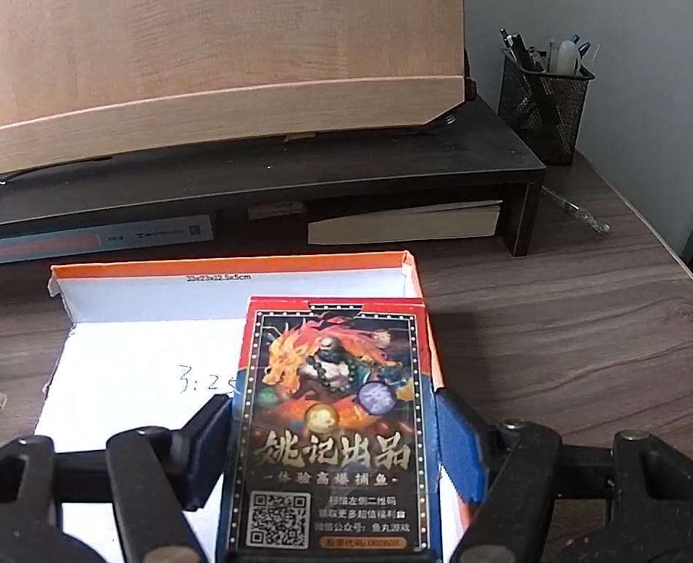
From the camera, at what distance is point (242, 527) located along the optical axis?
0.364 feet

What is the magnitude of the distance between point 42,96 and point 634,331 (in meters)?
0.451

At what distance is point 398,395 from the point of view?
0.136m

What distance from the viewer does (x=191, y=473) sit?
9.6 centimetres

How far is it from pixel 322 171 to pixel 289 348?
214mm

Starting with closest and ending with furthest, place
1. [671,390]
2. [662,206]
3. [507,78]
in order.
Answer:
[671,390] → [507,78] → [662,206]

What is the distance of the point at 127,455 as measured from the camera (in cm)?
8.5

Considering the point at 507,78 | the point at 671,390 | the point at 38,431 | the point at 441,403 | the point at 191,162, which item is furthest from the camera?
the point at 507,78

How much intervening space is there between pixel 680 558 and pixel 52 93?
41.4 cm

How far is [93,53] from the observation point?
325mm

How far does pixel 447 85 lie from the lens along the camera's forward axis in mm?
362

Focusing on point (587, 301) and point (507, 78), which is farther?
point (507, 78)

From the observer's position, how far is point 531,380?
1.008 ft

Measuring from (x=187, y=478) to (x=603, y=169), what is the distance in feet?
2.185

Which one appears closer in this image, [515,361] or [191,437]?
[191,437]

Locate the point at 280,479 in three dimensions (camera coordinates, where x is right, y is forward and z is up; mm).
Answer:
(-15, 120, -46)

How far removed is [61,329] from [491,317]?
0.961 feet

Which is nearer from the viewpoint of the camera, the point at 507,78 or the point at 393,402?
the point at 393,402

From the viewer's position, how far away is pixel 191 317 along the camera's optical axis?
0.335 meters

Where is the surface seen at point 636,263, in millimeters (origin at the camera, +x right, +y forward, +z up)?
(232, 388, 14)

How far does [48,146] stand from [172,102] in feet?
0.319

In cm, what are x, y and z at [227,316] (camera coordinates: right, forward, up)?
(-7.5, 33.6, -2.2)

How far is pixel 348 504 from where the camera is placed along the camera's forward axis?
0.117 meters
